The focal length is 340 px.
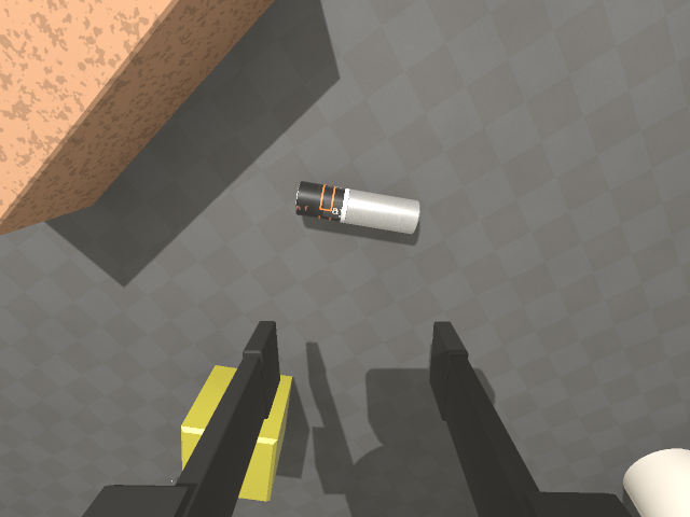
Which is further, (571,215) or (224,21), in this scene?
(571,215)

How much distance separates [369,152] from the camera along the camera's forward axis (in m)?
0.140

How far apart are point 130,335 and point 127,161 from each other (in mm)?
93

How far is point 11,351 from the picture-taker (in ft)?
0.603

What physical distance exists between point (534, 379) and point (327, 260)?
0.132m

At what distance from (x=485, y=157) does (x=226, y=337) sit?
5.97 inches

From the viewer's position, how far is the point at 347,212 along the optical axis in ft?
0.443

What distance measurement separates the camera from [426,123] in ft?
0.443

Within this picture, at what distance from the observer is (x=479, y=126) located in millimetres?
135

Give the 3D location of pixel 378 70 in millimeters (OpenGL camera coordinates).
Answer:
(13, 72, -128)

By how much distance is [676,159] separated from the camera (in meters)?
0.138

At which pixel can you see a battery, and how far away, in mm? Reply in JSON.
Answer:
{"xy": [357, 207], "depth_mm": 134}

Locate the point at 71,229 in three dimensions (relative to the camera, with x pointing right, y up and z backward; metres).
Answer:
(-0.127, 0.013, -0.156)

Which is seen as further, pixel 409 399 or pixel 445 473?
pixel 445 473

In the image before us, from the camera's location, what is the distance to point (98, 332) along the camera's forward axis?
178 mm

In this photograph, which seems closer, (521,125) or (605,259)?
(521,125)

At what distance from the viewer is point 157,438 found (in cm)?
20.7

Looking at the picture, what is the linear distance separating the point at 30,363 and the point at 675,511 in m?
0.358
